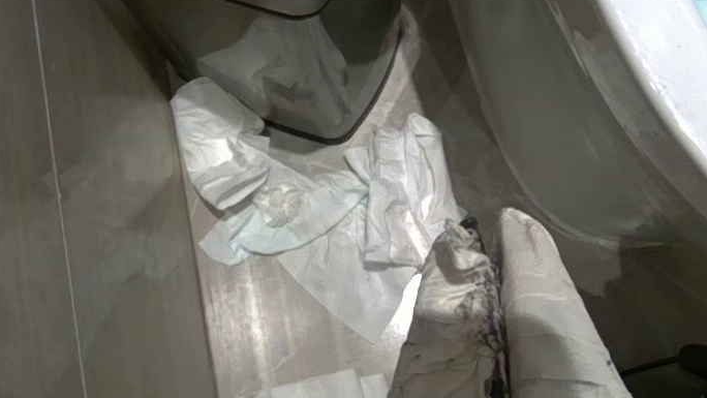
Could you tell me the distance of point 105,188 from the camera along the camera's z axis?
538mm

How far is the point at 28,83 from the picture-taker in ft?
1.495

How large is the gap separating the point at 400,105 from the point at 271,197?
17.5cm

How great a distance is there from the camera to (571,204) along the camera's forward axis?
2.234ft

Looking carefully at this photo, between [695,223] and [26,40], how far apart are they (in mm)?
423

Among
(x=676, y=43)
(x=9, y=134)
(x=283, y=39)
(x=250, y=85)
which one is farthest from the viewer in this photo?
(x=250, y=85)

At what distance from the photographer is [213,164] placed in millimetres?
717

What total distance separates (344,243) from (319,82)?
182mm

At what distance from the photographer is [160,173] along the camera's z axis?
2.206ft

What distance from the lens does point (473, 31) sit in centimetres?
72.3

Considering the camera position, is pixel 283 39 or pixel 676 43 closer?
pixel 676 43

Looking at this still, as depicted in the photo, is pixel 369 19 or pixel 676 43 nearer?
pixel 676 43

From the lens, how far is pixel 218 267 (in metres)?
0.709

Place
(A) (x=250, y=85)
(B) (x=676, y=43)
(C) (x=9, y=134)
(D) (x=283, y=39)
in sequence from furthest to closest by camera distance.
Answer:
(A) (x=250, y=85) → (D) (x=283, y=39) → (C) (x=9, y=134) → (B) (x=676, y=43)

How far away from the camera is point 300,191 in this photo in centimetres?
71.3

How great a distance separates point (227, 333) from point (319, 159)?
0.206 meters

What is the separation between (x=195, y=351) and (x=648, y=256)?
0.486 meters

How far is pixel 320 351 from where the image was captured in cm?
69.1

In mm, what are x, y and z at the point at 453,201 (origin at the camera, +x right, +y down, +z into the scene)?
(106, 4, 704)

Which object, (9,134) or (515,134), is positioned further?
(515,134)

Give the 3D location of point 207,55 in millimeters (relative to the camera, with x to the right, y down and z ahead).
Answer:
(-127, -124, 625)

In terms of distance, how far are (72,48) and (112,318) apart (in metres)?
0.206

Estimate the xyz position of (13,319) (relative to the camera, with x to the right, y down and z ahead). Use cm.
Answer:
(-18.4, 6.7, 37.8)
